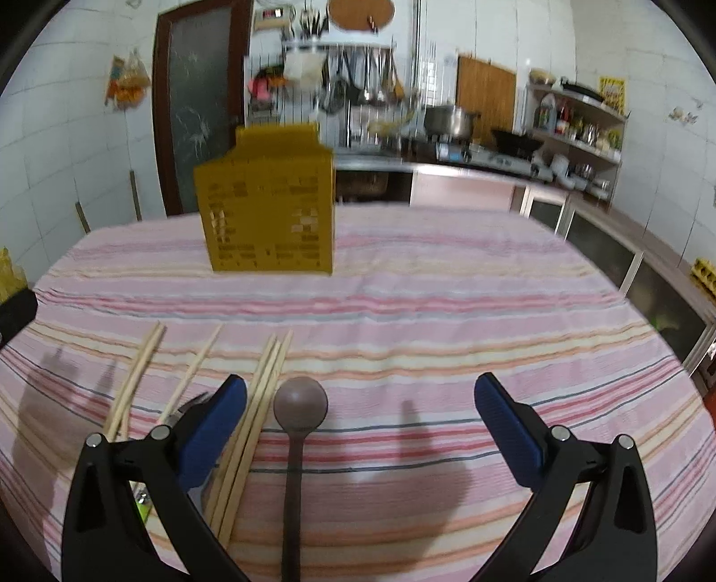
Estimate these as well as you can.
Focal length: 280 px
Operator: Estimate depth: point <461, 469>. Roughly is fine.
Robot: 14cm
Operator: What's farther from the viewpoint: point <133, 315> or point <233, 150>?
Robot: point <233, 150>
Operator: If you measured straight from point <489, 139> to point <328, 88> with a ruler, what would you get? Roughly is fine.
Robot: 102cm
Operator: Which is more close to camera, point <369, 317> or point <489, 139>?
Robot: point <369, 317>
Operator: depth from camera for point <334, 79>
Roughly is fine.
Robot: 111cm
